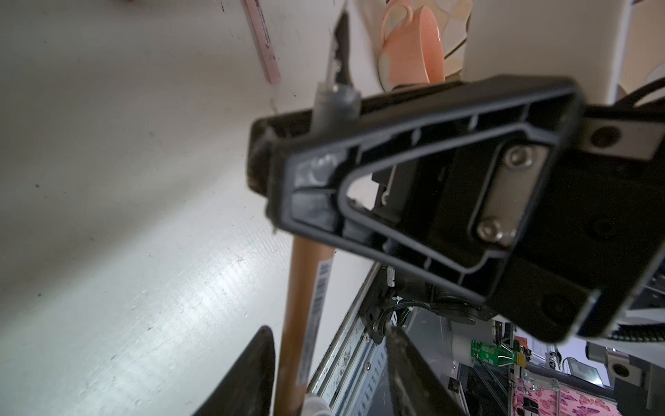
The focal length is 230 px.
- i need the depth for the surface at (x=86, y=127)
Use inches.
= 4.9
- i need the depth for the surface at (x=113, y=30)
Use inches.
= 5.3
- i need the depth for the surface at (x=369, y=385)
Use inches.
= 12.7
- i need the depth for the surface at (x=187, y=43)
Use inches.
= 6.4
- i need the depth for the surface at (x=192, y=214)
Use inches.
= 6.4
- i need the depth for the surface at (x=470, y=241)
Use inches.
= 2.8
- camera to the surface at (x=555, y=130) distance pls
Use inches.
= 2.4
